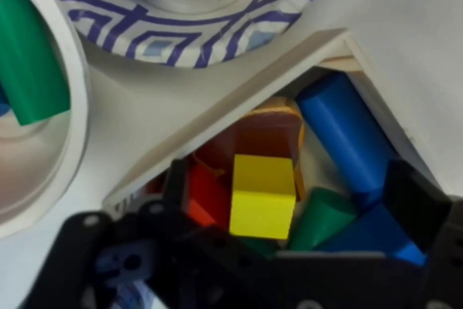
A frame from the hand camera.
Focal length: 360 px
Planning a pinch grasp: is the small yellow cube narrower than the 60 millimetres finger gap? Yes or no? Yes
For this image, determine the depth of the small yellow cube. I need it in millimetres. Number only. 173
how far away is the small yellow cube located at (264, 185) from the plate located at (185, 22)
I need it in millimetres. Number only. 96
